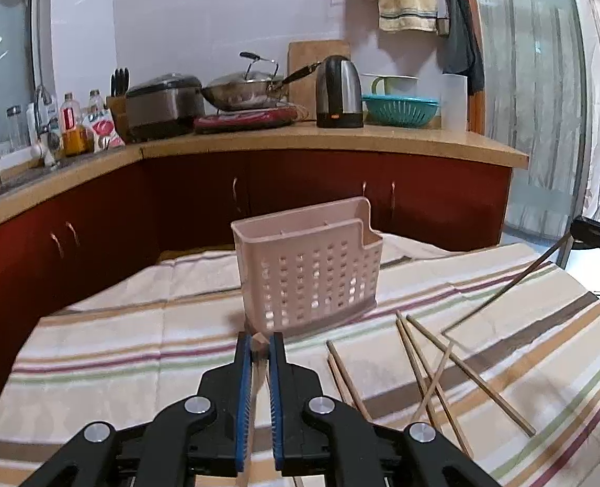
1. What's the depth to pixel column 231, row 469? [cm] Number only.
5.8
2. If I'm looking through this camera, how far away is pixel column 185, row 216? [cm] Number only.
98.8
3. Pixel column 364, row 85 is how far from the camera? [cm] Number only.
107.5
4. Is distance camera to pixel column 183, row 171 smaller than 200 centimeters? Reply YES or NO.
YES
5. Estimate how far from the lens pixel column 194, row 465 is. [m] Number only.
0.056
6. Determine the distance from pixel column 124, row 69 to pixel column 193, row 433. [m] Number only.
1.458
